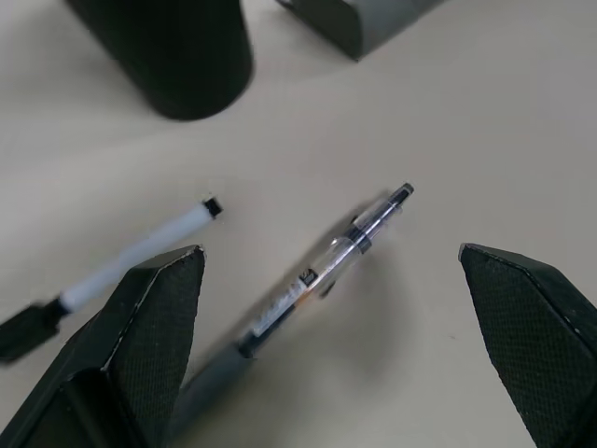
> What's the camera-distance offset of the spot at pixel [234, 28] beyond the spot at pixel [267, 390]?
1.3 in
> By what amount is the spot at pixel [350, 48] deeper than the spot at pixel [360, 230]?
1.6 in
> Identify whichever of the grey marker at [326, 266] and the spot at pixel [312, 65] lies farther from the camera.
the spot at pixel [312, 65]
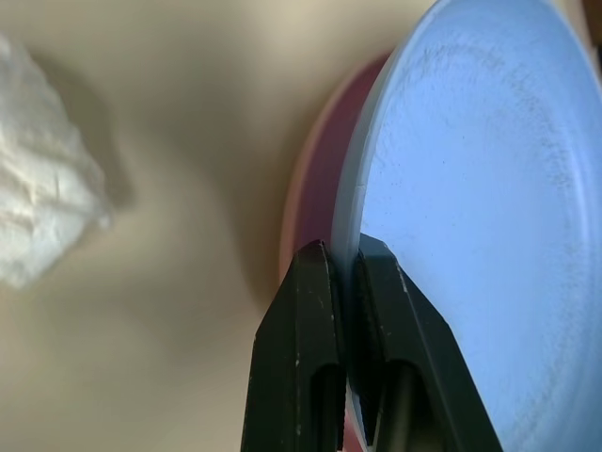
> What's the camera-distance offset of the light blue plate at [471, 189] beyond the spot at pixel [54, 381]?
2.0 in
> By what amount is the table at [169, 311] deeper than the crumpled white paper wad at [41, 202]?
1.2 in
> Identify whichever of the spot at pixel [99, 131] and the spot at pixel [554, 32] lies farther from the camera.
the spot at pixel [554, 32]
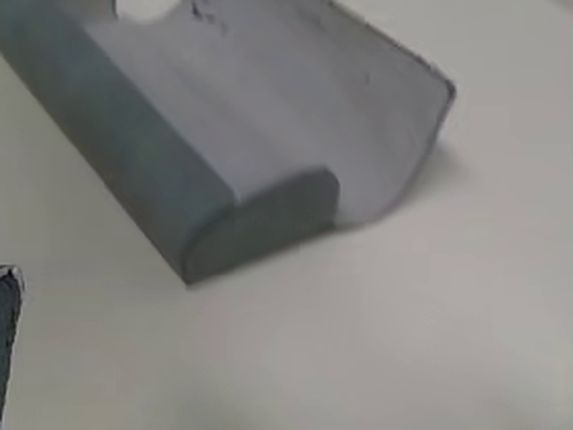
> Identify whichever of the spot at pixel [251, 9] and the spot at pixel [180, 337] lies farther from the camera.
the spot at pixel [251, 9]
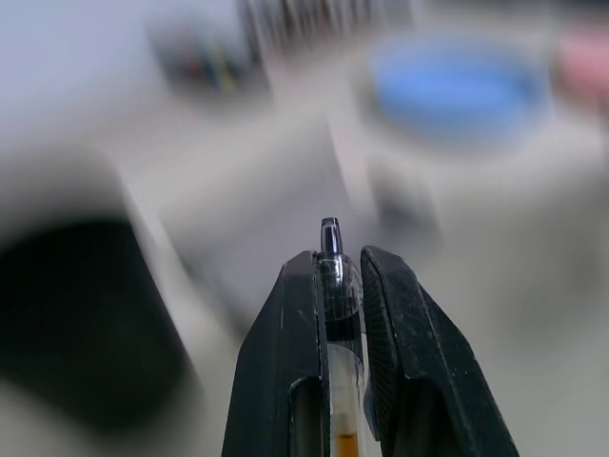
> Identify whichever of the spot at pixel [305, 307] and the thin marker at [331, 285] lies farther from the camera.
the thin marker at [331, 285]
